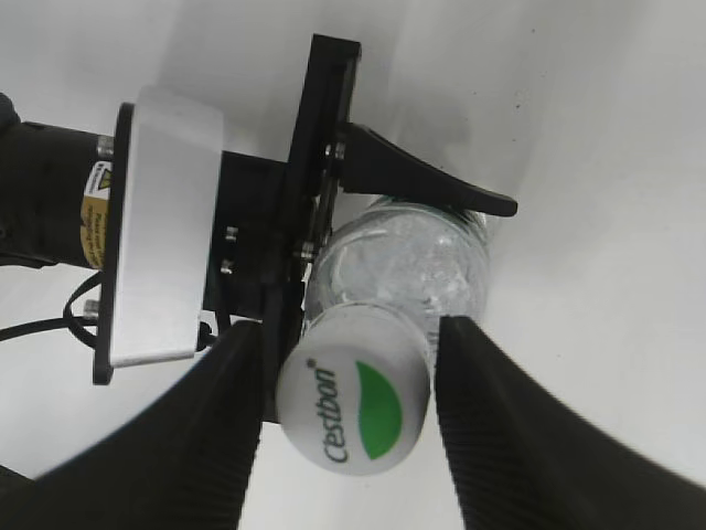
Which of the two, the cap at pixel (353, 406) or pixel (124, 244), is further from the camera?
pixel (124, 244)
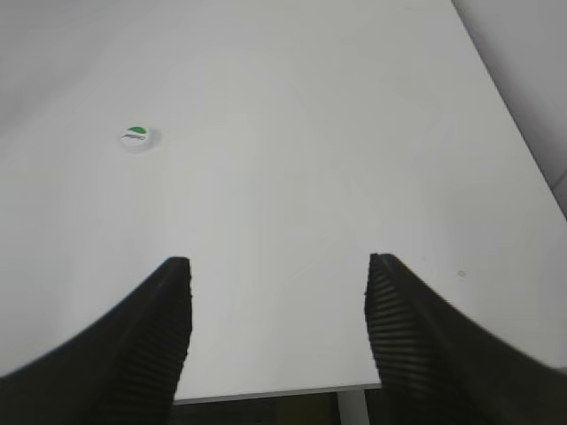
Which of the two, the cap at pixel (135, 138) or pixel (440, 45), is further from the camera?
pixel (440, 45)
